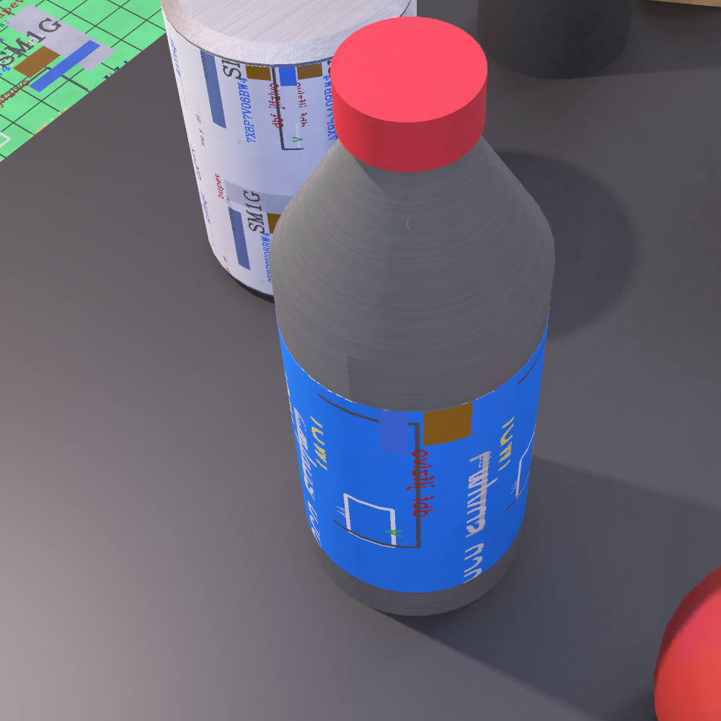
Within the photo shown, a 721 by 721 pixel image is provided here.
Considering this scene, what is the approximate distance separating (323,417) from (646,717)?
0.128 meters

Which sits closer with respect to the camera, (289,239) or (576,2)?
(289,239)

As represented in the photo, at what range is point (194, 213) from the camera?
1.523 ft

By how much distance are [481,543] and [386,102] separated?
143 millimetres

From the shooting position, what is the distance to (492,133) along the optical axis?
48.2cm

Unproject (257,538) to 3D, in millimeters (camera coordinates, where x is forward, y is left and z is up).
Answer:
(385, 31, -53)

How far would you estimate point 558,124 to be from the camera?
19.03 inches

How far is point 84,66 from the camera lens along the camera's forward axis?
151.5cm

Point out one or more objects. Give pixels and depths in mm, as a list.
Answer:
- bottle (412, 326): 267 mm

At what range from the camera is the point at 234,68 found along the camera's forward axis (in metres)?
0.355

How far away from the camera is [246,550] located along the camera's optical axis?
0.383m

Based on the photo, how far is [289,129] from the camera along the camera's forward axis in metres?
0.370

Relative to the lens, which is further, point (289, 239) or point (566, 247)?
point (566, 247)

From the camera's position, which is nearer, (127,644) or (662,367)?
(127,644)

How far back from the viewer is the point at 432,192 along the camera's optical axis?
0.256 metres

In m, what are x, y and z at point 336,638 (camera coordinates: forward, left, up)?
(0.365, 0.007, -0.078)

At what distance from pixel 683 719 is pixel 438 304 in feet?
0.386

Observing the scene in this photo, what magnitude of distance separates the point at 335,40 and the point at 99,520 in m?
0.158
